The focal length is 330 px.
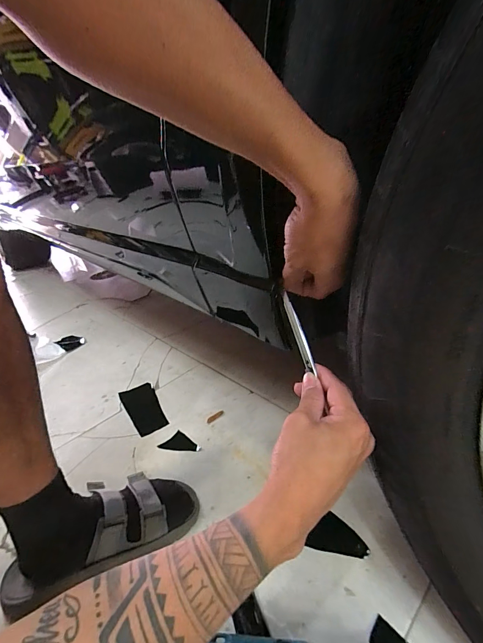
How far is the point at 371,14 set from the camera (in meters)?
0.225

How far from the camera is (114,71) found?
0.578 feet

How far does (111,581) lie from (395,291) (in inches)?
9.85

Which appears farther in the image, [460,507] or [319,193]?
[460,507]

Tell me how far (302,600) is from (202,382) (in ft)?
1.522

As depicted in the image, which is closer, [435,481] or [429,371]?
[429,371]

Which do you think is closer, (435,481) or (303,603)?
(435,481)

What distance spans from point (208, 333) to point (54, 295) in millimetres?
852

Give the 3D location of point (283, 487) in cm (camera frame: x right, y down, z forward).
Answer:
(2.9, 11.6, 22.7)

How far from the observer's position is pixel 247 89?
0.564 ft

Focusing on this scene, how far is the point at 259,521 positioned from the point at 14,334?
11.64 inches

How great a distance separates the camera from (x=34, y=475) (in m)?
0.366

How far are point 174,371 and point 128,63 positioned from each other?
0.722m

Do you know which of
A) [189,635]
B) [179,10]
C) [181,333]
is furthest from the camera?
[181,333]

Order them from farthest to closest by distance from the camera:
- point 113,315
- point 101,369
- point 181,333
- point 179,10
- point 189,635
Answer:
point 113,315 → point 181,333 → point 101,369 → point 189,635 → point 179,10

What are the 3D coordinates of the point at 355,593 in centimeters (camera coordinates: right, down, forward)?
(13.4, 31.9, 38.2)

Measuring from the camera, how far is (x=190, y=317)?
1134 mm

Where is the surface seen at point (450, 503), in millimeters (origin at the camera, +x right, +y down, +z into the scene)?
(153, 133, 239)

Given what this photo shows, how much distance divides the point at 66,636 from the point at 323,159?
302 mm

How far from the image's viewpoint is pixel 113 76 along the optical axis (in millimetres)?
179

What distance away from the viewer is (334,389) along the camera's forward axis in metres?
0.275

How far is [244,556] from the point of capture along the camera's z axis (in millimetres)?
200

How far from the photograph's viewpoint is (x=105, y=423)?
688mm
